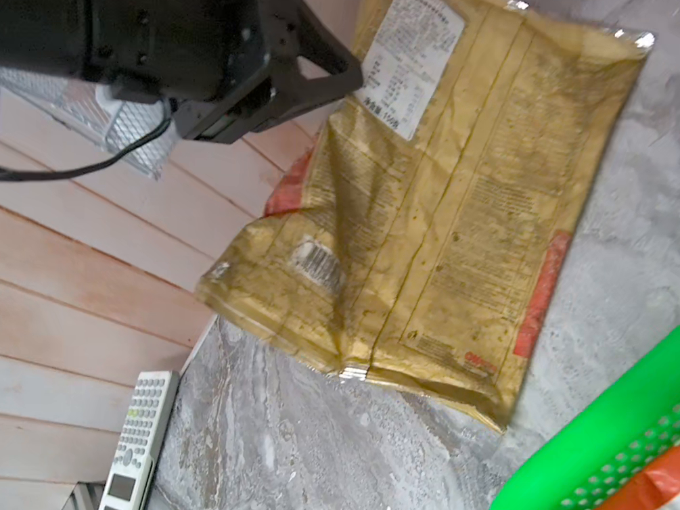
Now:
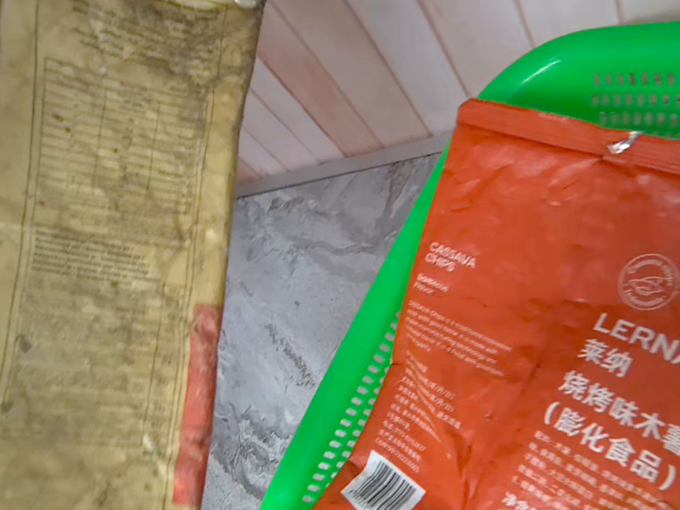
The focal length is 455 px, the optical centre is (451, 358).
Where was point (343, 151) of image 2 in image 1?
out of view
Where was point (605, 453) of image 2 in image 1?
out of view
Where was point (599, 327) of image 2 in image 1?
out of view
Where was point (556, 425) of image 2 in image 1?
out of view
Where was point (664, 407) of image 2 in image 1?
out of view
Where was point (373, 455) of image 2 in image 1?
out of view
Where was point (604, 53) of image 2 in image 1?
out of view
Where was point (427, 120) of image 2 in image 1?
out of view
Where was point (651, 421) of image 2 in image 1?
out of view
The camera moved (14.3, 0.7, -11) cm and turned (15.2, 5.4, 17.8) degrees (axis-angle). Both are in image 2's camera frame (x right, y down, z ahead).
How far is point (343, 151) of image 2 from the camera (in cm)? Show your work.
Same point in image 1: out of view, so can't triangulate
Depth ≈ 58.3 cm
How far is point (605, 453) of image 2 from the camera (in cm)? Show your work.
Same point in image 1: out of view, so can't triangulate
Depth ≈ 20.3 cm
